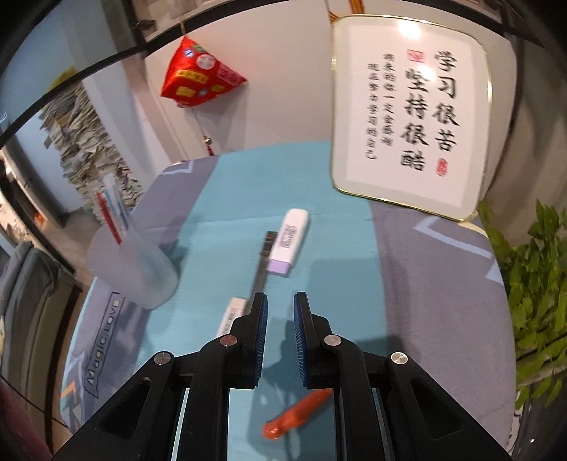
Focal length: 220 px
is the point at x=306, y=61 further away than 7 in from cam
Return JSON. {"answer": true}
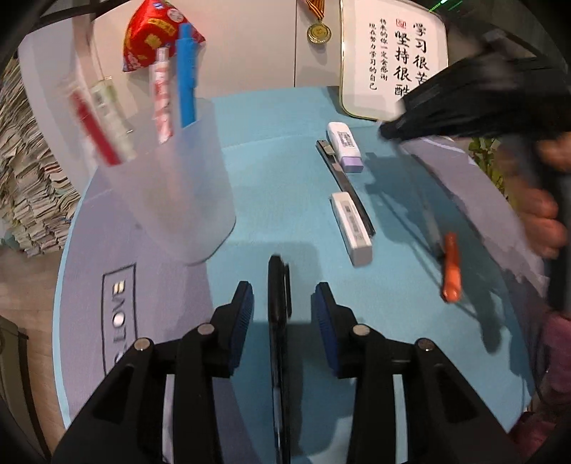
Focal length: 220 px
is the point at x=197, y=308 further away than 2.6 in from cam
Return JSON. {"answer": true}
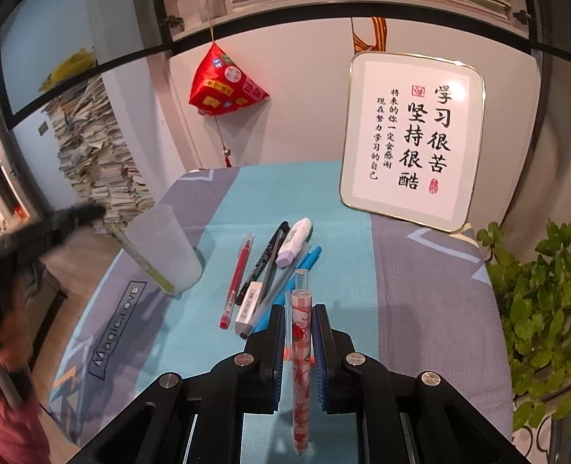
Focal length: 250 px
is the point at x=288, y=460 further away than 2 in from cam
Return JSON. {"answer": true}
